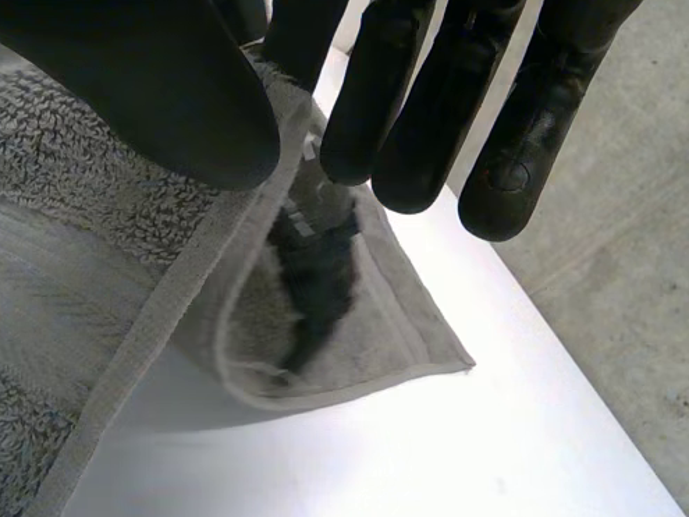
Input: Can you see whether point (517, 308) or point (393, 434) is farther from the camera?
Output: Point (517, 308) sits farther back.
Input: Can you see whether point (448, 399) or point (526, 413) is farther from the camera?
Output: Point (526, 413) sits farther back.
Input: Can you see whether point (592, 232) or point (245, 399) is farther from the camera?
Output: Point (592, 232) sits farther back.
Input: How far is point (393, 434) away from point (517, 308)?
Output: Roughly 15.3 inches in a straight line.
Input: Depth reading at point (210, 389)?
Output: I'd say 11.6 inches.
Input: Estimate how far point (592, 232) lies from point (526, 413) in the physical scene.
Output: approx 12.4 inches
